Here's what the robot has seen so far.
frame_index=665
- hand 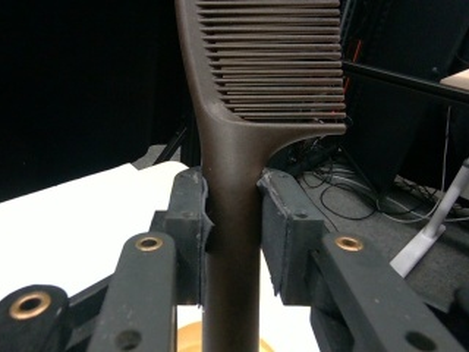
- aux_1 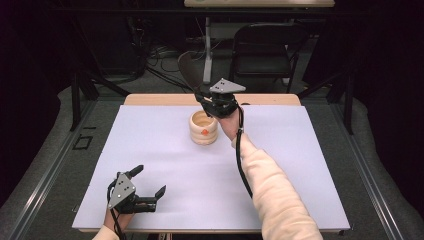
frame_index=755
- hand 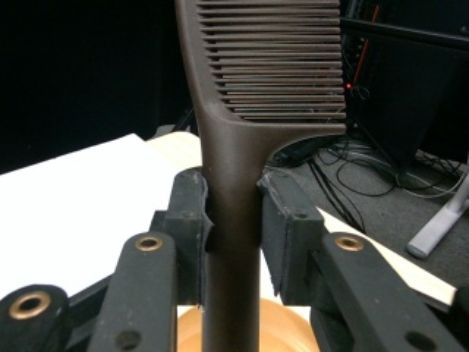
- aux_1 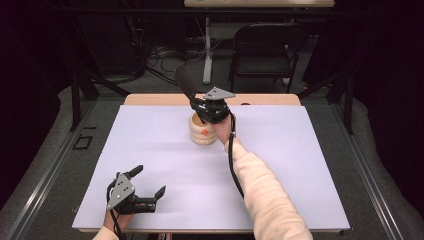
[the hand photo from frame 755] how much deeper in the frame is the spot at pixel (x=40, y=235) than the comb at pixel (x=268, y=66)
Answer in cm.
20.0
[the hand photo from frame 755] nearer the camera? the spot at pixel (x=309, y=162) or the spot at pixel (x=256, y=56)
spot at pixel (x=256, y=56)
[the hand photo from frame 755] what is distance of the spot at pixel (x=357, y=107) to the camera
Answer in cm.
179.8
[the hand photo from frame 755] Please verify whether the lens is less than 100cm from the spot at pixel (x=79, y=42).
Yes
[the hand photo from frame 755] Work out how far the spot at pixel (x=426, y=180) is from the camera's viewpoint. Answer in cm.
165.0
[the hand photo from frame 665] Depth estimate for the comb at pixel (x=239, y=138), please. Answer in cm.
8.9
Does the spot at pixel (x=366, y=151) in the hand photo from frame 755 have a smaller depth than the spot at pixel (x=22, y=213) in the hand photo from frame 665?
No
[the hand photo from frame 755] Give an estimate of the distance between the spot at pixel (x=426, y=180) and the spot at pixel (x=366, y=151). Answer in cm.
31.7
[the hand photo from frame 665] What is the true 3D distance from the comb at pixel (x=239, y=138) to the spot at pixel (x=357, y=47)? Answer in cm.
183.9
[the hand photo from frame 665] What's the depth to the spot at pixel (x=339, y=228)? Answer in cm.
149.7
